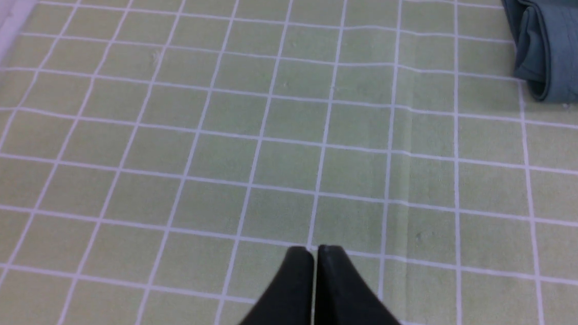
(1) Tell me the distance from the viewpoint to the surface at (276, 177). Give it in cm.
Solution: roughly 33.3 cm
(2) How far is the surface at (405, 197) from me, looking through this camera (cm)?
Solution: roughly 31.9 cm
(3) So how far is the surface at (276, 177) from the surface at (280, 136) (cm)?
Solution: roughly 3.5 cm
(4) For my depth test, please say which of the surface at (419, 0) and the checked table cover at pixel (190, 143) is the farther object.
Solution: the surface at (419, 0)
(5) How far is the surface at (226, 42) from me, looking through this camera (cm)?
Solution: roughly 40.1 cm
